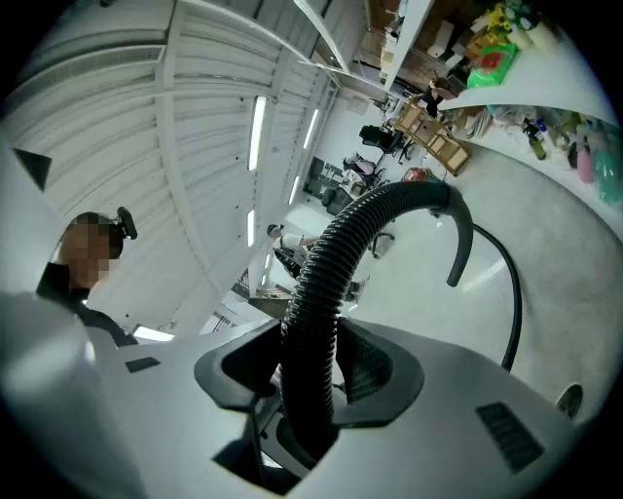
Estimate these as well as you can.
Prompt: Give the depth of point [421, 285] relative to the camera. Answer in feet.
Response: Approx. 3.4 ft.

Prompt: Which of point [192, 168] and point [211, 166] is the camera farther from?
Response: Point [211, 166].

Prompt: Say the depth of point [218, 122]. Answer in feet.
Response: Approx. 5.1 ft.

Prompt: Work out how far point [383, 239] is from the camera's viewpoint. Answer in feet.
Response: Approx. 7.2 ft.

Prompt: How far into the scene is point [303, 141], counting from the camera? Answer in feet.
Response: Approx. 13.5 ft.

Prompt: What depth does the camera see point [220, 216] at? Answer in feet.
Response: Approx. 9.2 ft.

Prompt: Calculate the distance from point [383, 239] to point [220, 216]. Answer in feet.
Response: Approx. 10.3 ft.

